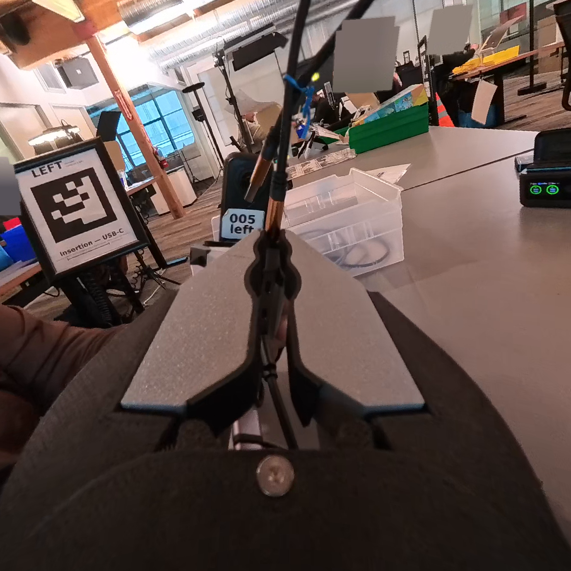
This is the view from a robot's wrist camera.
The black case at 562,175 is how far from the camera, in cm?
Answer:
approx. 39.8 centimeters
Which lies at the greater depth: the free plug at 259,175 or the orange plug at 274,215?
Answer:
the free plug
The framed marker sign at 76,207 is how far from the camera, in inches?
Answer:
approx. 29.1 inches
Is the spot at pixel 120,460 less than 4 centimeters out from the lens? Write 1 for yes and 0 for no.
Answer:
0
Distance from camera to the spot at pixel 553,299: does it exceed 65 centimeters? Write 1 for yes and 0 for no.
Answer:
0
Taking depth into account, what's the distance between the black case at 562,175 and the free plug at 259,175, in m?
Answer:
approx. 0.445 meters
